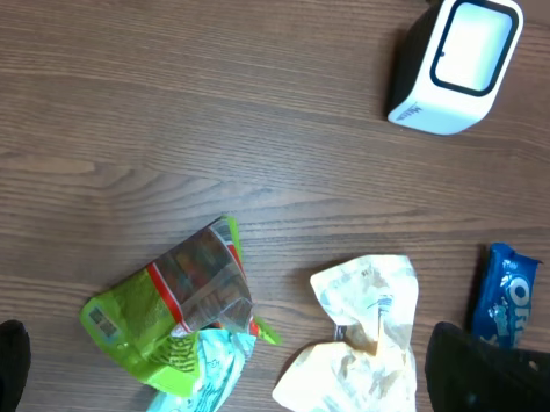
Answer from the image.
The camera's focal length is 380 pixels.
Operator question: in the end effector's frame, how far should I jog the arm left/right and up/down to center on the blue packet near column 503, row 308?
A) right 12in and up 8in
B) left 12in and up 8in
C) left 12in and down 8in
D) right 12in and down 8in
D) right 12in and down 8in
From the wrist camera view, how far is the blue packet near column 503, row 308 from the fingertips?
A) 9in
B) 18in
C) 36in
B) 18in
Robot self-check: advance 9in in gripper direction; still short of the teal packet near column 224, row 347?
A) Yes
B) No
B) No
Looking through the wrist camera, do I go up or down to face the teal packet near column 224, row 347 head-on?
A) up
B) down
B) down
